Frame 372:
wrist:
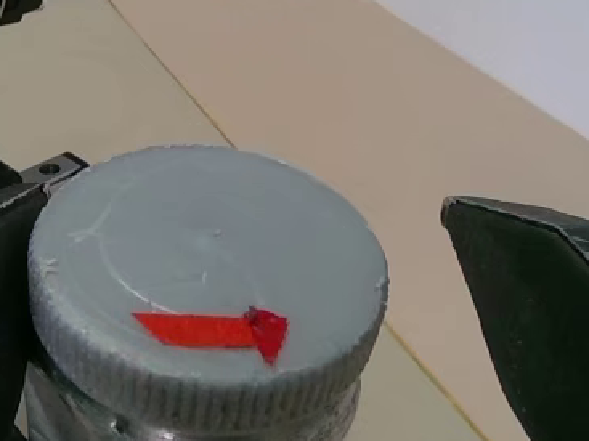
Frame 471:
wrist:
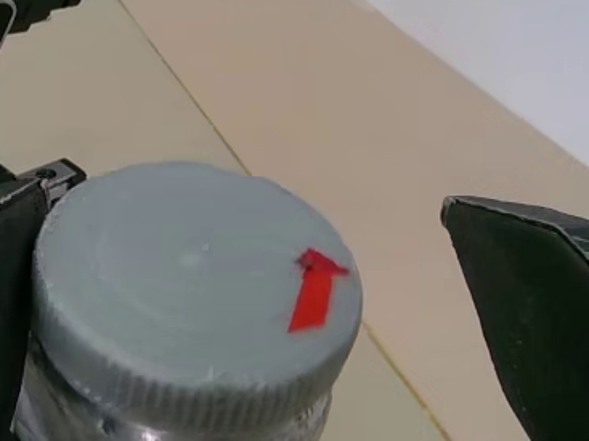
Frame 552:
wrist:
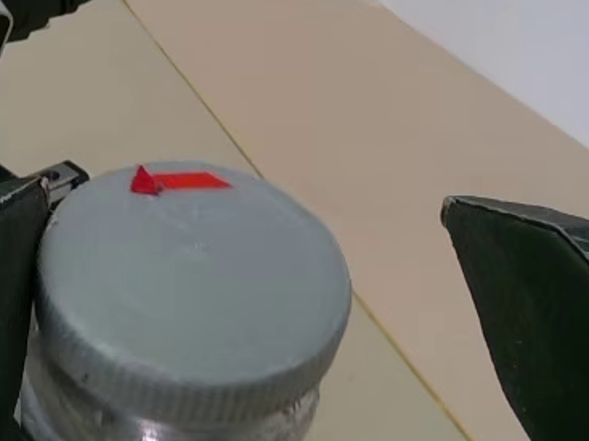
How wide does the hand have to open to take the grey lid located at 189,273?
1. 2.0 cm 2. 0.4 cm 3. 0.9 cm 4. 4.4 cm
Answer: 4.
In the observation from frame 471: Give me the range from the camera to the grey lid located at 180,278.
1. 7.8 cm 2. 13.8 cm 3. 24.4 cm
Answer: 1.
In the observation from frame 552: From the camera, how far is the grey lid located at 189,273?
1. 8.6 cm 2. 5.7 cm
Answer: 1.
